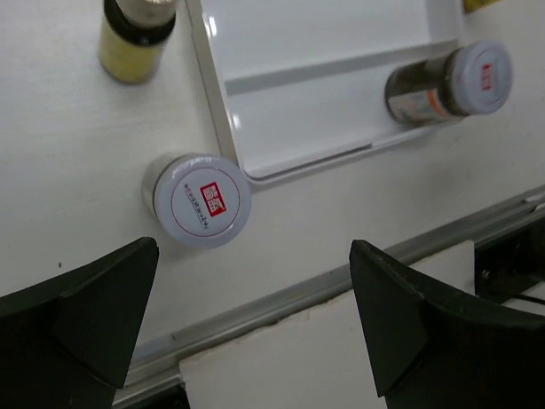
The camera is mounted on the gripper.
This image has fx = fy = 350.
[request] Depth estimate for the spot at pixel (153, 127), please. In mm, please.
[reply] 284
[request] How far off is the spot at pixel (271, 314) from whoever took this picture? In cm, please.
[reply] 36.1
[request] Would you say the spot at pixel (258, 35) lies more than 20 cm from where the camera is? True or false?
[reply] true
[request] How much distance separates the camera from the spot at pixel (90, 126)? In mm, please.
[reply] 263
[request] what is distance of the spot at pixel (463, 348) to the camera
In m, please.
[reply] 0.064
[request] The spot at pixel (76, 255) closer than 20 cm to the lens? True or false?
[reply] false
